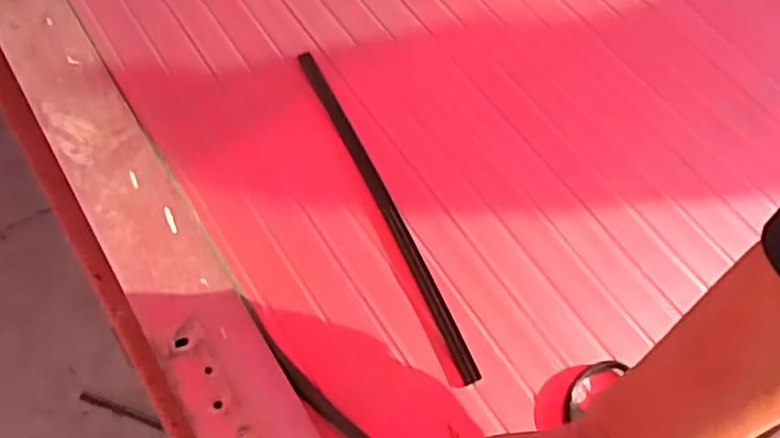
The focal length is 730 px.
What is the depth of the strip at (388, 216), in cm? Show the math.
Edge pixels: (305, 52), (475, 382)
Actual size ≈ 27.3 cm
Size in pixels = √((475 − 305)² + (382 − 52)²) = 371 px
Depth = focal length × actual size ÷ size in pixels = 730 × 27.3 ÷ 371 = 53.7 cm
